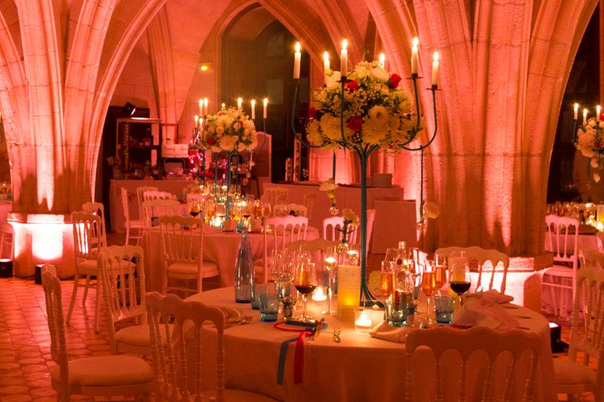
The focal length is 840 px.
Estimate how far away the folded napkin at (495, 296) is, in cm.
396.9
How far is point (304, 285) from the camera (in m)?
3.861
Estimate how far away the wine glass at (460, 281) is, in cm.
387.9
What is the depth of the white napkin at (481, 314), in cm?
371.3
